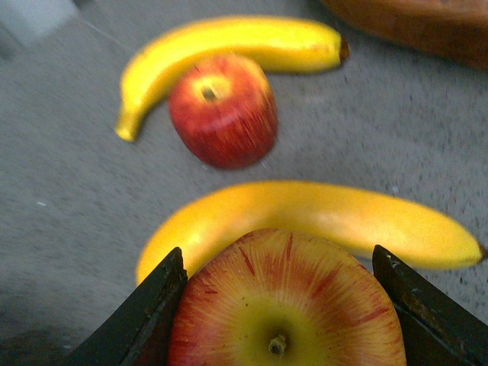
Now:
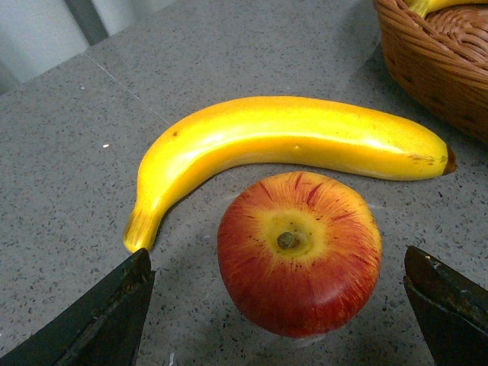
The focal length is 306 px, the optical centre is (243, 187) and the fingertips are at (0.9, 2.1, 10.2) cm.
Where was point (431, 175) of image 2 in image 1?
[332, 62]
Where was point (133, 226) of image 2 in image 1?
[121, 121]
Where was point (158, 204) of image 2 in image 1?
[137, 104]
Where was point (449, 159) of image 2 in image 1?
[342, 46]
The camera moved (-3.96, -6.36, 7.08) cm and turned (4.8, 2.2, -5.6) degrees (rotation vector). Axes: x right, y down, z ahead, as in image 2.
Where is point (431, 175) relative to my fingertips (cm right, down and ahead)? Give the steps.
Same point in image 1: (332, 62)
Lens distortion: small
Without the rotation = (332, 62) rotated by (-4.8, -2.2, 5.6) degrees = (327, 100)
Disparity in x = 327 - 431 = -104 px
Pixels from centre = 327 - 243 = 84 px
Depth = (focal length * move right - pixels from centre * move ahead) / disparity = (306 * (-3.96) - 84 * 7.08) / (-104) = (-1211.76 - 594.72) / (-104) = -1806.48 / (-104) = 17.4 cm
Right of the camera = (x - centre x) * depth / focal length = (431 - 243) * 17.4 / 306 = 10.7 cm
Down from the camera = (y - centre y) * depth / focal length = (175 - 187) * 17.4 / 306 = -0.7 cm
Offset = (right, down, depth) - fingertips = (10.7, -0.7, 17.4) - (0.9, 2.1, 10.2) = (9.8, -2.8, 7.2) cm
Between the fingers? no
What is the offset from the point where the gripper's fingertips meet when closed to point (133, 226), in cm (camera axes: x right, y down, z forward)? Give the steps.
Same point in image 1: (121, 121)
Lens distortion: small
Without the rotation = (121, 121) rotated by (-4.8, -2.2, 5.6) degrees = (115, 134)
Disparity in y = 134 - 226 = -92 px
Pixels from centre = 134 - 187 = -53 px
Depth = (focal length * move down - pixels from centre * move ahead) / disparity = (306 * (-6.36) - (-53) * 7.08) / (-92) = (-1946.16 - (-375.24)) / (-92) = -1570.92 / (-92) = 17.1 cm
Right of the camera = (x - centre x) * depth / focal length = (133 - 243) * 17.1 / 306 = -6.1 cm
Down from the camera = (y - centre y) * depth / focal length = (226 - 187) * 17.1 / 306 = 2.2 cm
Offset = (right, down, depth) - fingertips = (-6.1, 2.2, 17.1) - (0.9, 2.1, 10.2) = (-7.0, 0.1, 6.9) cm
Between the fingers? no
